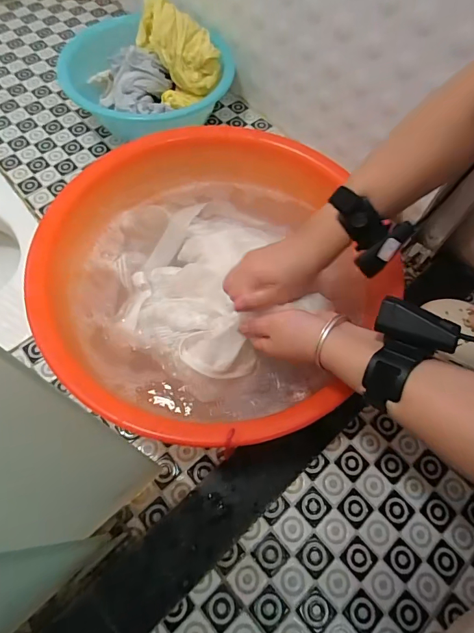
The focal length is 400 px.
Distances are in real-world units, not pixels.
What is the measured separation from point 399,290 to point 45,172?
0.67m

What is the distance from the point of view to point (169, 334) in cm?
53.4

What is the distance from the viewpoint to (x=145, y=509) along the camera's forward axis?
510 mm

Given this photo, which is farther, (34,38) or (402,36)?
(34,38)

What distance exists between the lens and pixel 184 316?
1.708 feet

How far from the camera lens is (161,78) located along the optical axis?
761mm

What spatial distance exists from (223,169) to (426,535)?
60.1 centimetres

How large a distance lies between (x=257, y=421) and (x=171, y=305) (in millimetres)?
203

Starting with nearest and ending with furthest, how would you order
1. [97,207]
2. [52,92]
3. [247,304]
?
[247,304] → [97,207] → [52,92]

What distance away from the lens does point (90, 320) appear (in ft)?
1.81

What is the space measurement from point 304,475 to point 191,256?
333 mm

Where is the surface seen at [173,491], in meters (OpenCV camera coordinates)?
(-0.080, 0.220, 0.509)

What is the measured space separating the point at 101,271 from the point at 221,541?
397 mm

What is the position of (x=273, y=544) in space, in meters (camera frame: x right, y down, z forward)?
(0.043, 0.272, 0.481)

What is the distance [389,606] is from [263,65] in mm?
869

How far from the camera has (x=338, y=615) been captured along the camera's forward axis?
1.498 ft

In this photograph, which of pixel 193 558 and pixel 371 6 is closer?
pixel 193 558

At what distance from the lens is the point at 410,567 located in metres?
0.48

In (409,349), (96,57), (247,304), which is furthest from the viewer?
(96,57)

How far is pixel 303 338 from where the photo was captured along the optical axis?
40.5 cm

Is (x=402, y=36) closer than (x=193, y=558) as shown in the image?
No

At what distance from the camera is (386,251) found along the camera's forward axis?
0.43 meters

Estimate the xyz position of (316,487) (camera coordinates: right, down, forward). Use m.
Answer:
(0.102, 0.217, 0.509)
